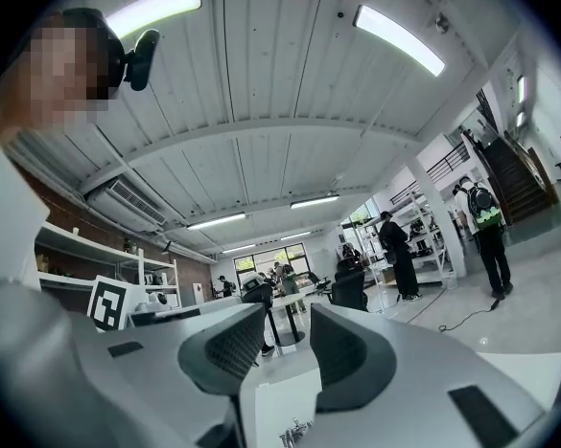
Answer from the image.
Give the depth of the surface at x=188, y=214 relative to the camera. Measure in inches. approx. 110.9 in
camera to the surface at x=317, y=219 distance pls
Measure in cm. approx. 428.9 cm
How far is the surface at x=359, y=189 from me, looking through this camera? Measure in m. approx. 3.611 m
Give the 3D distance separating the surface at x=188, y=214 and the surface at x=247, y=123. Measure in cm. approx. 226.8 cm
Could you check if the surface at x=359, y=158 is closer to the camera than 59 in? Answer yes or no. no
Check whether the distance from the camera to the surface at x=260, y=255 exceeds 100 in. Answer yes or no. yes
